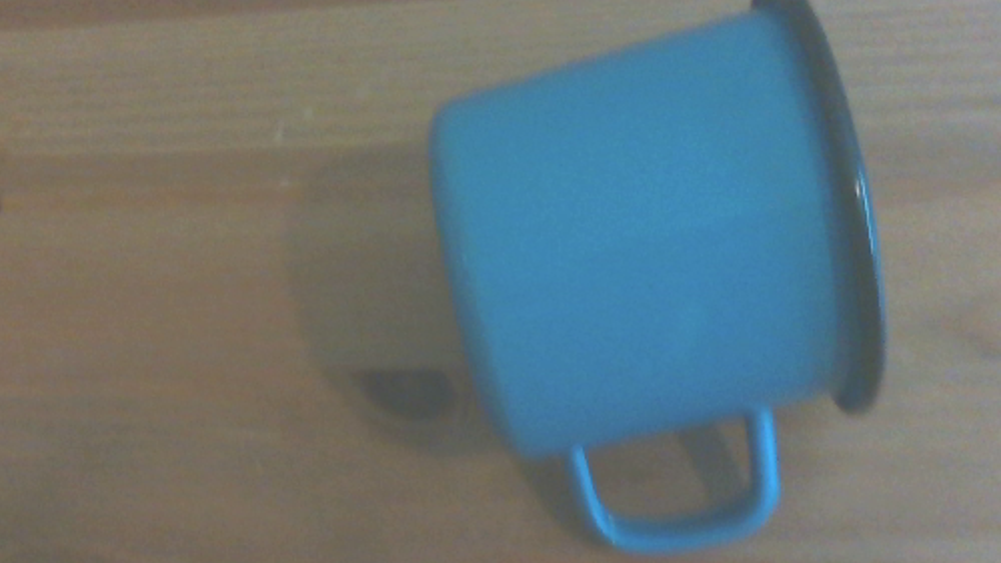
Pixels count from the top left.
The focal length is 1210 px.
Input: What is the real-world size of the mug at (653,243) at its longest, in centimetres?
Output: ~11.7 cm
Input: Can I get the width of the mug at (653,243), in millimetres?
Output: ~80 mm
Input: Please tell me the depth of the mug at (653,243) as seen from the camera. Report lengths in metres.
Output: ~0.234 m
